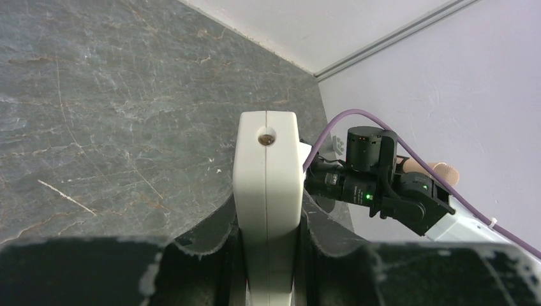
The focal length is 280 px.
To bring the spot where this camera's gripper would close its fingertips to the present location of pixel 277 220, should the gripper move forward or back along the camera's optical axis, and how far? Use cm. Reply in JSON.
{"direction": "back", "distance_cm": 6.2}

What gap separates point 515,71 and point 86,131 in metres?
0.91

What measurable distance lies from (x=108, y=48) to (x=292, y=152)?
43.6cm

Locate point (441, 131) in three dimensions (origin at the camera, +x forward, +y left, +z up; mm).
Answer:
(755, -463, 59)

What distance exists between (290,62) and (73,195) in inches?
27.31

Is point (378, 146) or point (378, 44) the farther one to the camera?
point (378, 44)

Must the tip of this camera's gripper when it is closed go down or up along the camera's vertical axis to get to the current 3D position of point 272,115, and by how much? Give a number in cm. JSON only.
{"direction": "up", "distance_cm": 3.3}

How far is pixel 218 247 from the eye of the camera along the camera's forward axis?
6.6cm

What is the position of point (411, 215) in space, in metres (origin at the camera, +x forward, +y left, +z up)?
(0.366, -0.183, -0.084)

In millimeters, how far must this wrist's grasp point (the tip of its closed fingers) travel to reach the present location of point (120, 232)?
286

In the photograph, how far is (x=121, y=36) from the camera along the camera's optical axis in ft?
1.40

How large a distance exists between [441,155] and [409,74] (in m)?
0.26

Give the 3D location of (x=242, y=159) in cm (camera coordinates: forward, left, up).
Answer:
(8.2, 1.0, -0.2)

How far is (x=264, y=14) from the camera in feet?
2.21

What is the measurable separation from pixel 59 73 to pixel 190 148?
200 millimetres

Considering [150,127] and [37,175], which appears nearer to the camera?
[37,175]

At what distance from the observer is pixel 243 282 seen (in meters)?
0.11

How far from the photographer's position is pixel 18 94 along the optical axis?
12.05 inches

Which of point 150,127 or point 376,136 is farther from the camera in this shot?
point 150,127

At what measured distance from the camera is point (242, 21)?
0.68 m

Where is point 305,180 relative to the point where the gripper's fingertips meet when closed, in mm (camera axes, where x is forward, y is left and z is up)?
(289, -51, -24)

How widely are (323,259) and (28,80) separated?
410mm

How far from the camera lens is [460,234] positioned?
0.35 m

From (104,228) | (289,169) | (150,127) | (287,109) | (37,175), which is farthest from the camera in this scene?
(287,109)

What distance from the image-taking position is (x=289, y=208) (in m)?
0.08

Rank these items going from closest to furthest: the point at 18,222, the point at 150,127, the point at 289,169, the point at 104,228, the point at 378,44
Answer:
the point at 289,169, the point at 18,222, the point at 104,228, the point at 150,127, the point at 378,44

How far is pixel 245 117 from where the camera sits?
0.09 metres
